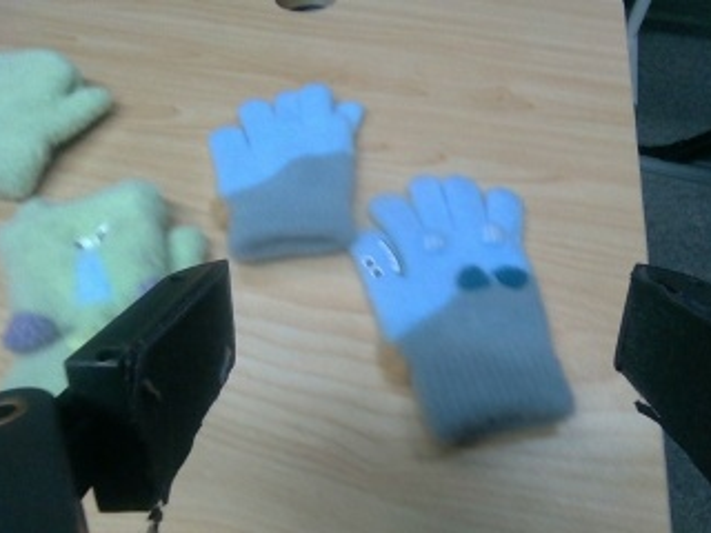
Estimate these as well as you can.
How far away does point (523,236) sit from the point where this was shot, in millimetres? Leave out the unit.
234
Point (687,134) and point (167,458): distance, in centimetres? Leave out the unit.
149.8
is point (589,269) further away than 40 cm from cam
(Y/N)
N
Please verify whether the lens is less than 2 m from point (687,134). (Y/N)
Y
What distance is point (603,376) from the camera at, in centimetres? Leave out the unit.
18.9
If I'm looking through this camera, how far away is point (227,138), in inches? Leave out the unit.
10.9
